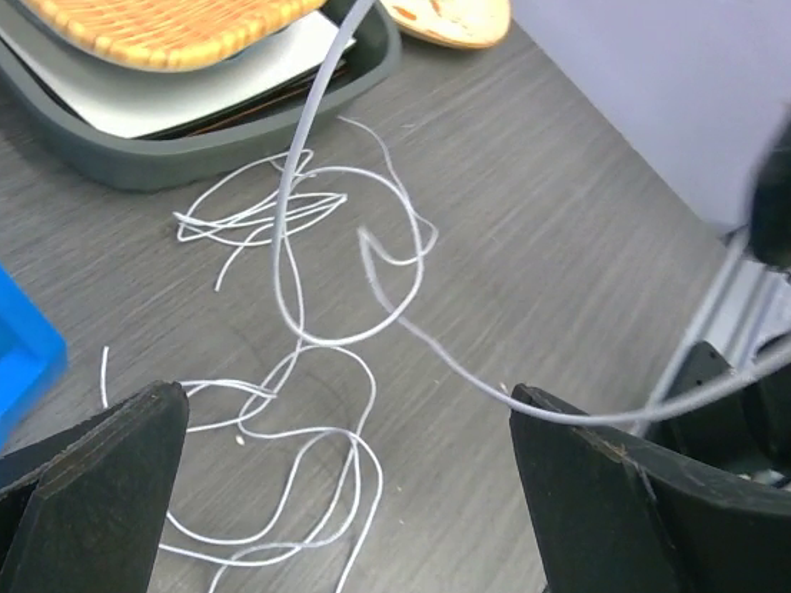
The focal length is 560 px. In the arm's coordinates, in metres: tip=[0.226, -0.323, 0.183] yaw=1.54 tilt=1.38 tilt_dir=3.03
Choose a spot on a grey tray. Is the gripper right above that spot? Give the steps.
Grey tray: pixel (119, 163)
Spot straight below the gripper: (227, 509)
Offset right in the image ≈ -0.082 m
Offset up in the image ≈ 0.156 m
Image right, in the arm's axes = (cos(yaw), sin(yaw)) = (cos(1.54), sin(1.54)) = (0.031, 1.000)
Image up, in the arm's axes = (-sin(yaw), cos(yaw)) = (-1.000, 0.031)
Move = offset right · image right + offset up · image up = -0.082 · (0.031, 1.000) + 0.156 · (-1.000, 0.031) = (-0.159, -0.077) m
Goal = tip + move = (0.226, -0.323) + (-0.159, -0.077) = (0.067, -0.400) m
Length of the move = √((-0.159)² + (-0.077)²) = 0.177 m
Lined up (within 0.02 m)? 0.177 ≥ 0.02, so no
